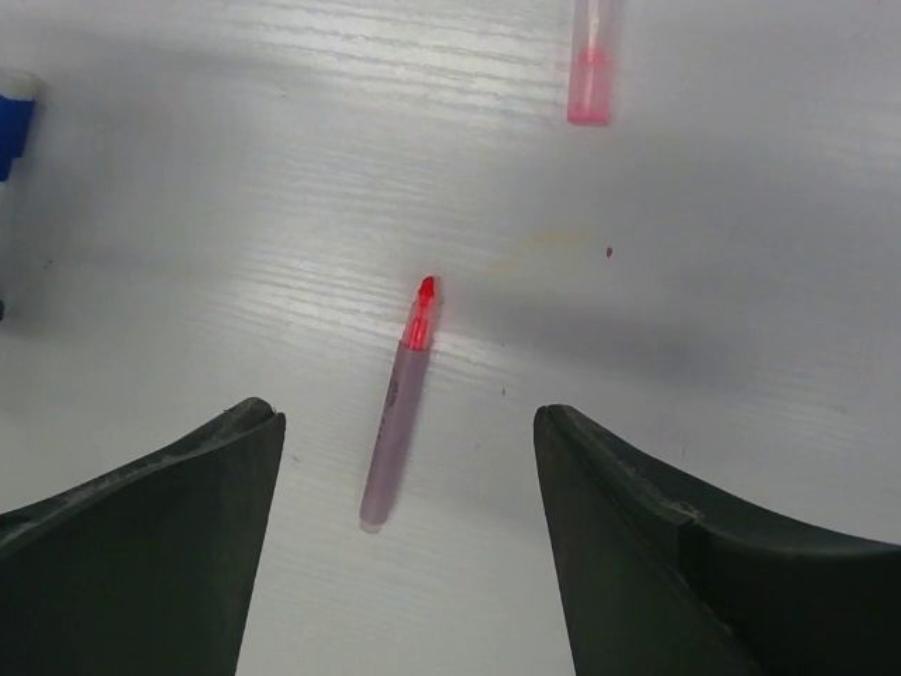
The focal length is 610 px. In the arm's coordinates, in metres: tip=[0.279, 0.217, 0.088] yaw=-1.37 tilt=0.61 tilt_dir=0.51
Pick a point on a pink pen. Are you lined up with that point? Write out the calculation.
Pink pen: at (406, 380)
Going straight down, the gripper lands at: (451, 328)
Gap right in the image ≈ -0.017 m
Gap up in the image ≈ -0.021 m
Image right, in the arm's axes = (cos(yaw), sin(yaw)) = (cos(-1.37), sin(-1.37)) = (0.199, -0.980)
Image up, in the arm's axes = (-sin(yaw), cos(yaw)) = (0.980, 0.199)
Move = gap right * image right + gap up * image up = -0.017 * (0.199, -0.980) + (-0.021) * (0.980, 0.199) = (-0.024, 0.012) m
Goal = tip + move = (0.279, 0.217) + (-0.024, 0.012) = (0.255, 0.229) m
Length of the move = sqrt((-0.024)^2 + 0.012^2) = 0.027 m
Lined up (within 0.02 m)? 0.027 >= 0.02, so no
